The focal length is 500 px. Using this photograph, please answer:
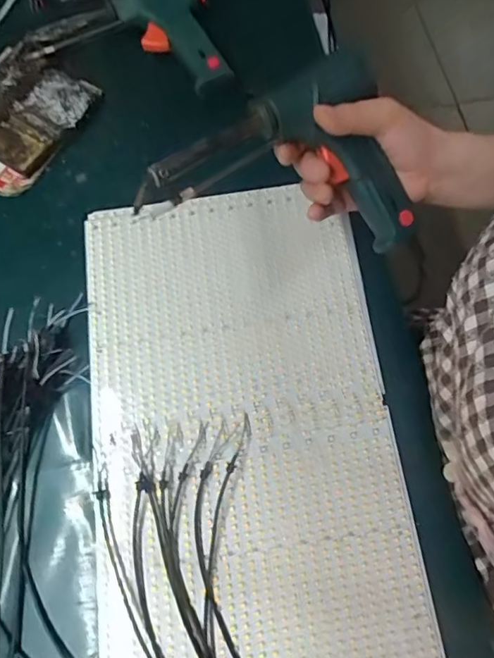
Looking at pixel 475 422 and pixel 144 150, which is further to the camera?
pixel 144 150

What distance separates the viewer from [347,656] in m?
0.339

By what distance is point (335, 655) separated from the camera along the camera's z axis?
13.40 inches

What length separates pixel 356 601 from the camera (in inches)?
13.81

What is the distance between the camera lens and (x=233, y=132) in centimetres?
33.6

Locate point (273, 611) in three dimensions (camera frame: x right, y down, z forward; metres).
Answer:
(0.020, 0.202, 0.352)

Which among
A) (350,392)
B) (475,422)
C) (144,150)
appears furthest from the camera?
(144,150)

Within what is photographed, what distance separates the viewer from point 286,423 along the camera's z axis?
39.6 centimetres

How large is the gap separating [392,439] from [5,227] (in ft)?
1.303

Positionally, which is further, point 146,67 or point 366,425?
point 146,67

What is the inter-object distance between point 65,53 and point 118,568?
48.5 cm

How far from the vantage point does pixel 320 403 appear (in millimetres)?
399

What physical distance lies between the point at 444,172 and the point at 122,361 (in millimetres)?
298

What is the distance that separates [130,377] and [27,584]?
0.170m

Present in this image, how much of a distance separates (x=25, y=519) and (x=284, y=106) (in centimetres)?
36.3

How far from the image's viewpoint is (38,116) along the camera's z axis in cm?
50.8

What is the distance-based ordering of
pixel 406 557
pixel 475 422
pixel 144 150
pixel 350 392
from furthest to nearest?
1. pixel 144 150
2. pixel 350 392
3. pixel 406 557
4. pixel 475 422

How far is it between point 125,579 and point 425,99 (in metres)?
1.382

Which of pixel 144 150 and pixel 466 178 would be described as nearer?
pixel 466 178

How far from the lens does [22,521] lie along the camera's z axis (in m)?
0.396

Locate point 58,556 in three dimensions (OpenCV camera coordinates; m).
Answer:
(-0.142, 0.173, 0.385)

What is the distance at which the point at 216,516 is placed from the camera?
1.237ft

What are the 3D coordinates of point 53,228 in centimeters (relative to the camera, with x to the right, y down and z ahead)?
(-18.0, -9.4, 48.3)
